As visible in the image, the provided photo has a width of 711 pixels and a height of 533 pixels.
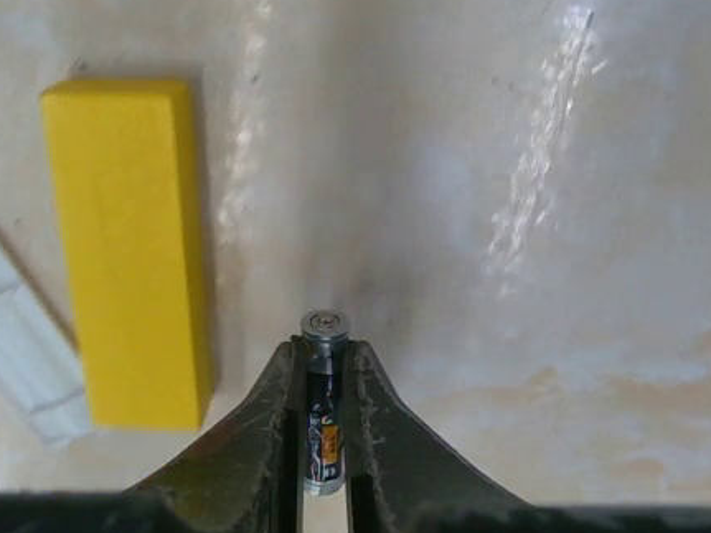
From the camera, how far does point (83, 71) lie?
0.139 meters

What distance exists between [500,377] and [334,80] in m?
0.077

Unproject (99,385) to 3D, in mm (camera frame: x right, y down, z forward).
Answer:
(-56, 26, 155)

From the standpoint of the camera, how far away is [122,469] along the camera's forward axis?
0.182 metres

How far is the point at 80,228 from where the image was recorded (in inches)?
5.45

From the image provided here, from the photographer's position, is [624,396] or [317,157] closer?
[317,157]

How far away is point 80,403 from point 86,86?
0.261 feet

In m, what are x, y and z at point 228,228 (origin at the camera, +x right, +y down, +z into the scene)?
(-0.027, -0.008, 0.151)

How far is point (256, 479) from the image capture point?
3.15 inches

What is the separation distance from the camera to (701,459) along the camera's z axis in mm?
172

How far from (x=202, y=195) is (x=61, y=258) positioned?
3.6 centimetres

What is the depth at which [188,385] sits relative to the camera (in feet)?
0.501

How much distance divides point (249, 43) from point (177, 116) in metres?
0.020

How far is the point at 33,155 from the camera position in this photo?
14.6 centimetres

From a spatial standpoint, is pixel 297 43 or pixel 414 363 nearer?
pixel 297 43

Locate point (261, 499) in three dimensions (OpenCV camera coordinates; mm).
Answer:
(-10, 24, 73)

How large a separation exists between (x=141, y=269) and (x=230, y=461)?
6.6cm

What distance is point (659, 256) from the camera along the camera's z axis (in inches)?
5.90

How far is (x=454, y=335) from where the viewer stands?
0.525 ft

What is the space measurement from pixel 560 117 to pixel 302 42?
5.2 cm

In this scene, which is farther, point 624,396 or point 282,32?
point 624,396
